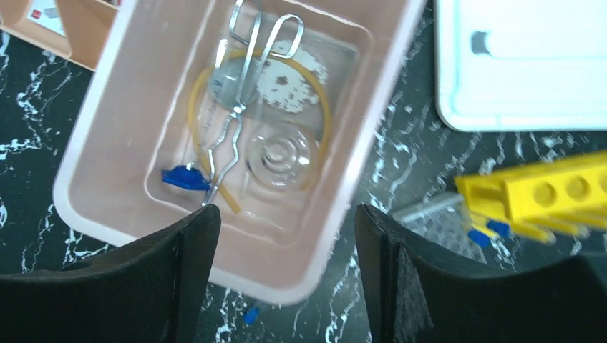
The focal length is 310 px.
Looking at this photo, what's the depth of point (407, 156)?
Point (407, 156) sits about 37.9 cm away.

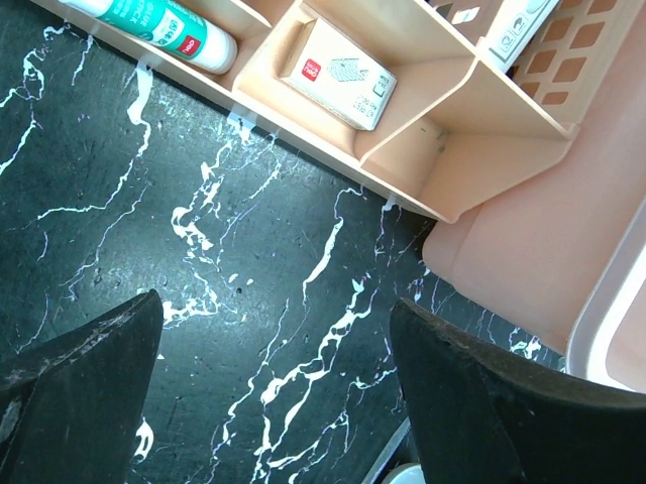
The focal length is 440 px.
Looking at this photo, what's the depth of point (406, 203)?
Point (406, 203) sits about 28.3 cm away.

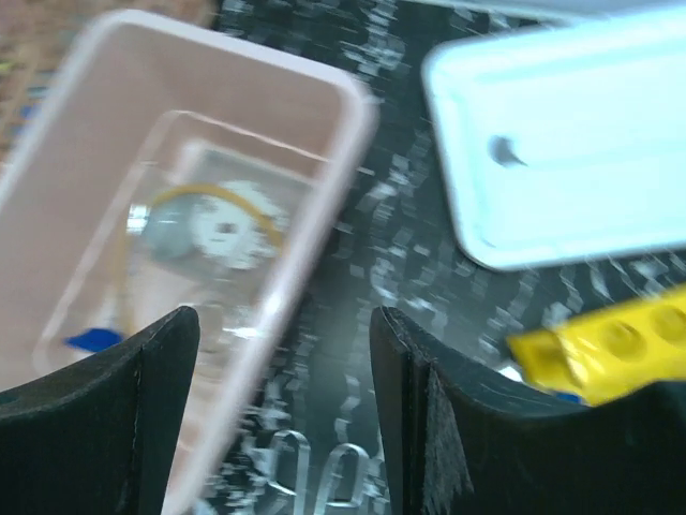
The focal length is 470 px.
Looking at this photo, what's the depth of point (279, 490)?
Point (279, 490) sits about 36.7 cm away.

